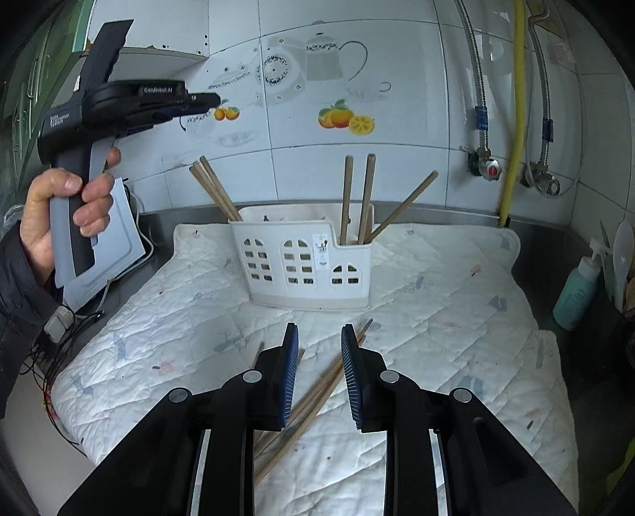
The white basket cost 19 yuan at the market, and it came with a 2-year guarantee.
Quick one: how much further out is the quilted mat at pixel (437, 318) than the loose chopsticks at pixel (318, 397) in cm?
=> 8.2 centimeters
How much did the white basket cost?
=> The white basket cost 19 yuan.
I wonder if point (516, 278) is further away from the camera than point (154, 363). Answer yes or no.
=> yes
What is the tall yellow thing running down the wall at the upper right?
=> A yellow pipe or hose.
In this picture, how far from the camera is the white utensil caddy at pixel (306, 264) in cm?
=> 32.4 centimeters
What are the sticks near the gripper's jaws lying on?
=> They are lying on a white quilted pad with a faint pattern.
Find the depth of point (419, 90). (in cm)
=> 30.1 centimeters
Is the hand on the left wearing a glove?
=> No, it's bare.
